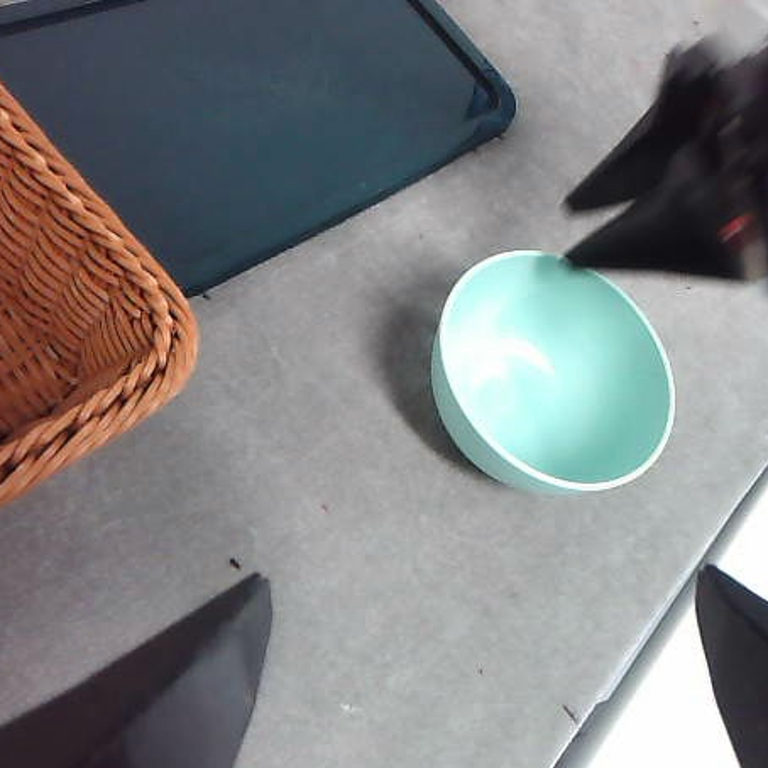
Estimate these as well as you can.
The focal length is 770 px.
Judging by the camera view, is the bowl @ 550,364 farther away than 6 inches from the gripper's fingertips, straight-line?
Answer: Yep.
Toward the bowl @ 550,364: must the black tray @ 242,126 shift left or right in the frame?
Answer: right
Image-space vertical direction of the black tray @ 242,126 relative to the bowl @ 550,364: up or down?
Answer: up
